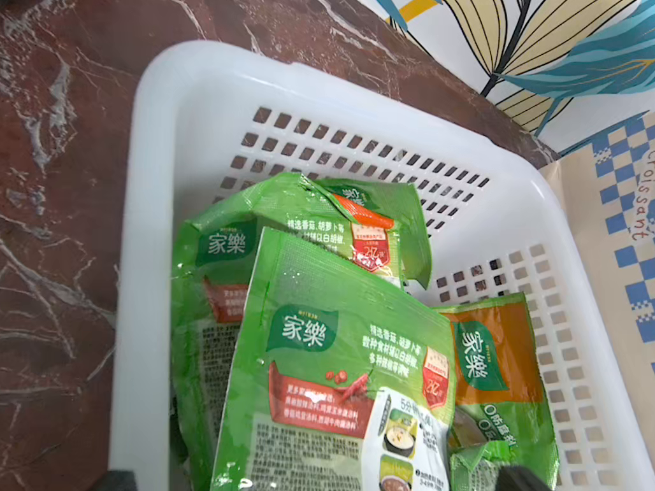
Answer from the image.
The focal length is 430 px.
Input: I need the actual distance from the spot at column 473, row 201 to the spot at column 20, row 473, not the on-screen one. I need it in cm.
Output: 27.2 centimeters
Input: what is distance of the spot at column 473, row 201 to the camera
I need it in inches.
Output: 11.2 inches
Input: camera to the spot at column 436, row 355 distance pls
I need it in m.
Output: 0.215 meters
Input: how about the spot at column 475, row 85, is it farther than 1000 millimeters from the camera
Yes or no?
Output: no
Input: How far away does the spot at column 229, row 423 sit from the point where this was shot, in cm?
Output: 14.7 centimeters
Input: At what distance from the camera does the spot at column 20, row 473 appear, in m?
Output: 0.168 meters
